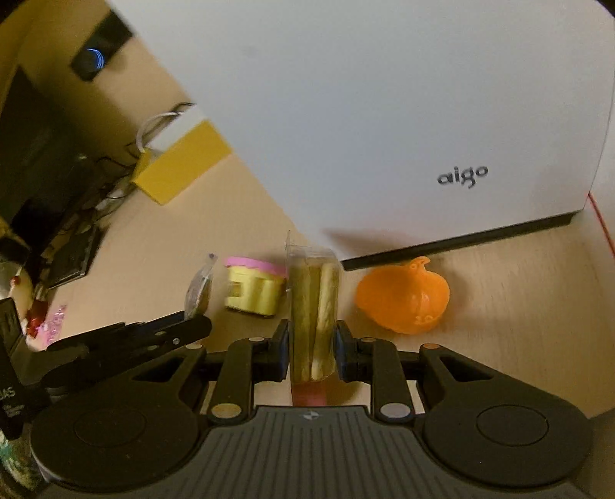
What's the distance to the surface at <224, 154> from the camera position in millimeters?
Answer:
414
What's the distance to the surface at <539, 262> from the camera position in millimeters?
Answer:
152
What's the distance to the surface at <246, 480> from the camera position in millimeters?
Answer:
39
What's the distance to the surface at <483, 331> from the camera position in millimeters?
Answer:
153
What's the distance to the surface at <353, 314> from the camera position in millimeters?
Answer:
198
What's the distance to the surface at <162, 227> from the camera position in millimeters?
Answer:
387
